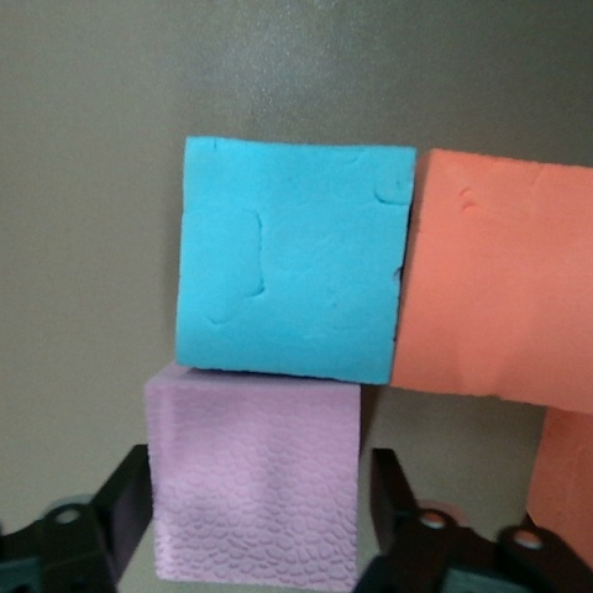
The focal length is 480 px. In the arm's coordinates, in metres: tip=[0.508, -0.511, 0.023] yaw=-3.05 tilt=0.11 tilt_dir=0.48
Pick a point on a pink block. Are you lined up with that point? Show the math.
Pink block: at (256, 451)
Going straight down, the gripper lands at: (264, 482)
Gap right in the picture ≈ 0.004 m
Gap up in the picture ≈ 0.027 m
Picture right, in the arm's axes = (cos(yaw), sin(yaw)) = (cos(-3.05), sin(-3.05)) = (-0.996, -0.091)
Picture up, in the arm's axes = (-sin(yaw), cos(yaw)) = (0.091, -0.996)
Move = gap right × picture right + gap up × picture up = 0.004 × (-0.996, -0.091) + 0.027 × (0.091, -0.996) = (-0.002, -0.027) m
New position = tip + move = (0.508, -0.511) + (-0.002, -0.027) = (0.506, -0.538) m
Distance to move = √((-0.002)² + (-0.027)²) = 0.027 m
Lined up (within 0.02 m)? 0.027 ≥ 0.02, so no
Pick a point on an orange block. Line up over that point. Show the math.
Orange block: at (530, 256)
Going straight down, the gripper lands at: (264, 482)
Gap right in the picture ≈ 0.073 m
Gap up in the picture ≈ 0.078 m
Picture right, in the arm's axes = (cos(yaw), sin(yaw)) = (cos(-3.05), sin(-3.05)) = (-0.996, -0.091)
Picture up, in the arm's axes = (-sin(yaw), cos(yaw)) = (0.091, -0.996)
Move = gap right × picture right + gap up × picture up = 0.073 × (-0.996, -0.091) + 0.078 × (0.091, -0.996) = (-0.066, -0.084) m
New position = tip + move = (0.508, -0.511) + (-0.066, -0.084) = (0.442, -0.595) m
Distance to move = √((-0.066)² + (-0.084)²) = 0.107 m
Lined up before the move (within 0.02 m)? 0.107 ≥ 0.02, so no
